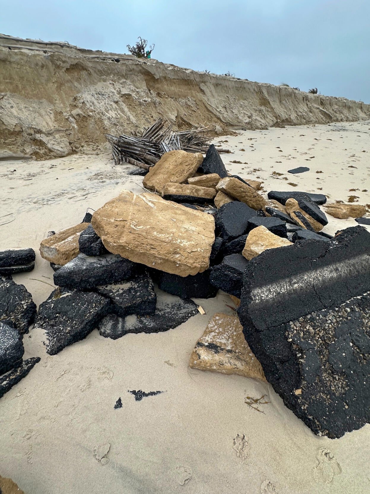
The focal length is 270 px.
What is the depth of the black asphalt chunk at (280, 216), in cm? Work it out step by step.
Edge pixels: (265, 210), (295, 222)
Actual size ~ 41.1 cm
Size in pixels = sqrt((295 - 265)**2 + (222 - 210)**2) = 32 px
Distance from the camera = focal length * actual size / size in pixels = 270 * 41.1 / 32 = 346.8 cm
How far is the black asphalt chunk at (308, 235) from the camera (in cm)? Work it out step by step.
Edge pixels: (291, 239), (328, 238)
Actual size ~ 38.7 cm
Size in pixels = sqrt((328 - 291)**2 + (239 - 238)**2) = 37 px
Distance from the camera = focal length * actual size / size in pixels = 270 * 38.7 / 37 = 282.4 cm
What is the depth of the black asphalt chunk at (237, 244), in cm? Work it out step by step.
Edge pixels: (224, 255), (247, 234)
Actual size ~ 31.2 cm
Size in pixels = sqrt((247 - 224)**2 + (255 - 234)**2) = 31 px
Distance from the camera = focal length * actual size / size in pixels = 270 * 31.2 / 31 = 271.7 cm
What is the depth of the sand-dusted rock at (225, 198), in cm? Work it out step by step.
Edge pixels: (215, 205), (230, 197)
Actual size ~ 24.8 cm
Size in pixels = sqrt((230 - 215)**2 + (205 - 197)**2) = 17 px
Distance from the camera = focal length * actual size / size in pixels = 270 * 24.8 / 17 = 393.9 cm
